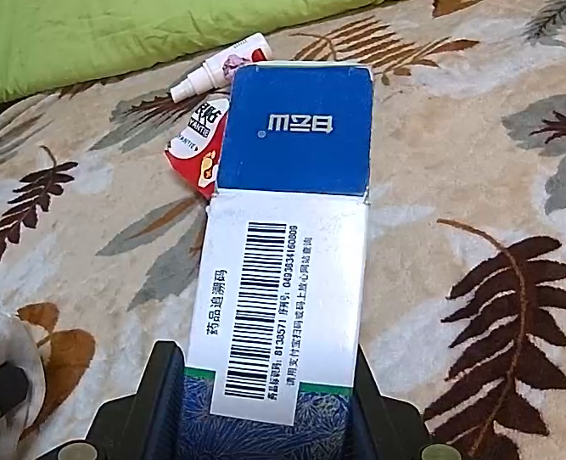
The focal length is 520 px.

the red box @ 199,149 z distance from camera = 33.3 cm
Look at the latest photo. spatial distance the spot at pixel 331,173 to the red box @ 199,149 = 24.4 cm
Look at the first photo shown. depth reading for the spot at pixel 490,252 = 23.4 cm
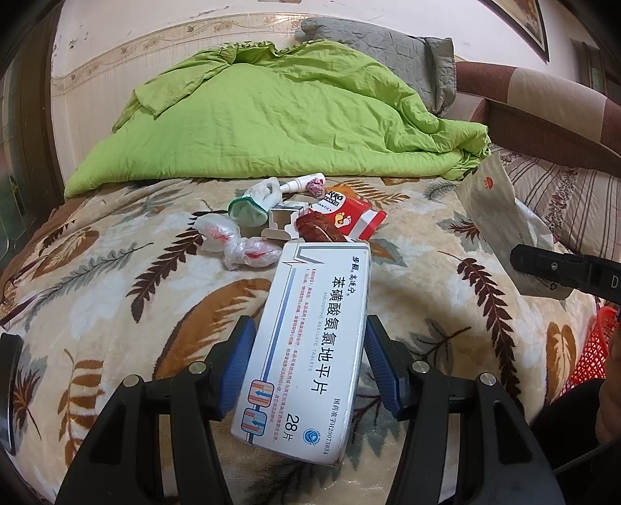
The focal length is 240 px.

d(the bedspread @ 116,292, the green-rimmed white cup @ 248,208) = 18.2 cm
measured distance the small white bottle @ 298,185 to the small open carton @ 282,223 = 19.3 cm
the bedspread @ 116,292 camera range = 19.7 cm
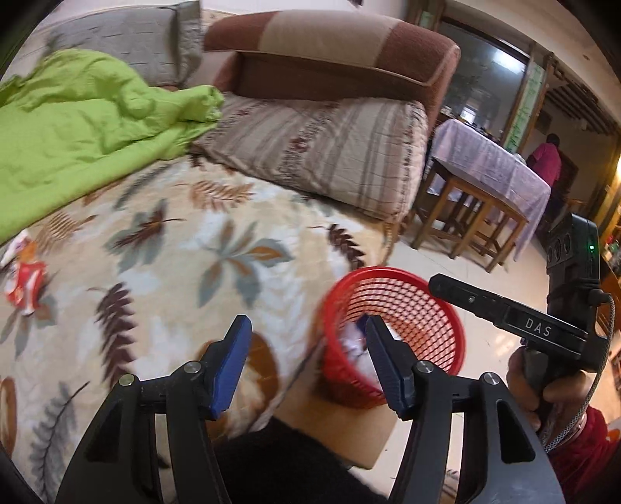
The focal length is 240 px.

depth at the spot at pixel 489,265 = 129.5 cm
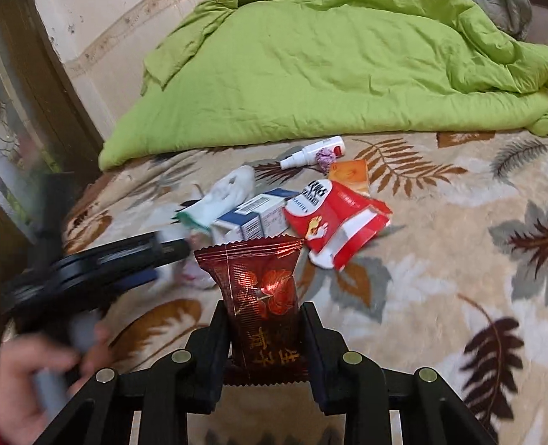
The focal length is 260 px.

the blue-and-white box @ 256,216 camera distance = 24.5 cm
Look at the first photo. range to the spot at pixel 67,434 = 22.8 cm
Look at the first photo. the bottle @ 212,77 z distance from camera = 44.6 cm
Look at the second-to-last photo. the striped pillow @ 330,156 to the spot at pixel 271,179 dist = 14.4 cm
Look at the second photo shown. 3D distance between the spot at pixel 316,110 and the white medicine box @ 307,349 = 64.0 cm
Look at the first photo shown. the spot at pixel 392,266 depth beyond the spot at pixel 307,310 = 15.2 cm
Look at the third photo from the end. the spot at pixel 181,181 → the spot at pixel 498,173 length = 55.3 cm
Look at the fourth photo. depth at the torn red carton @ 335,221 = 22.6 cm
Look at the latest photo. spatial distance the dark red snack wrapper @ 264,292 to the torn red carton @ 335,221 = 13.9 cm
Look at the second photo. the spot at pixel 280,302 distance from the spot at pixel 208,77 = 69.1 cm
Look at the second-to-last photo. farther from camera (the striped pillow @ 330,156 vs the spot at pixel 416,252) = the spot at pixel 416,252
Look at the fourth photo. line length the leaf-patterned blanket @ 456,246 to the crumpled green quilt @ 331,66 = 39.9 cm
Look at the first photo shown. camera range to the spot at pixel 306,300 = 9.8 cm
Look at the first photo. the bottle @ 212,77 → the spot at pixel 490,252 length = 30.3 cm
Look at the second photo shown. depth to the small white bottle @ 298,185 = 43.0 cm
